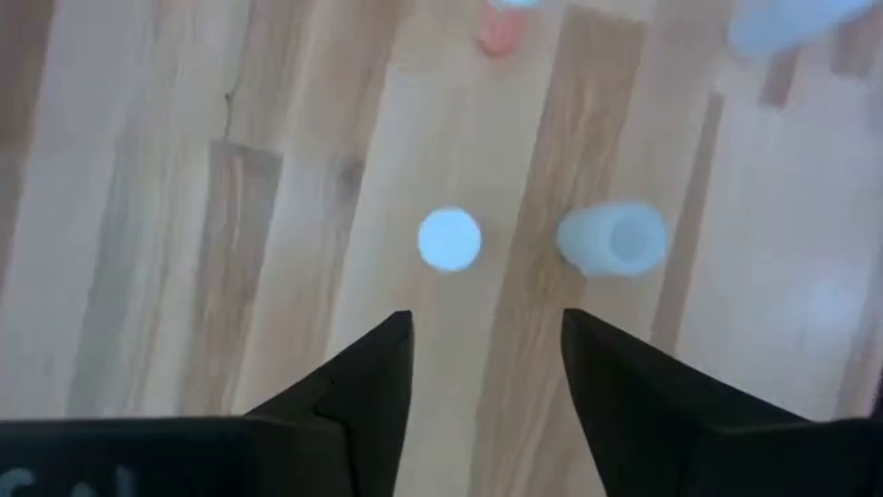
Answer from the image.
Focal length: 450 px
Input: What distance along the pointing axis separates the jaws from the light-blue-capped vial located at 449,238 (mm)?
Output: 79 millimetres ahead.
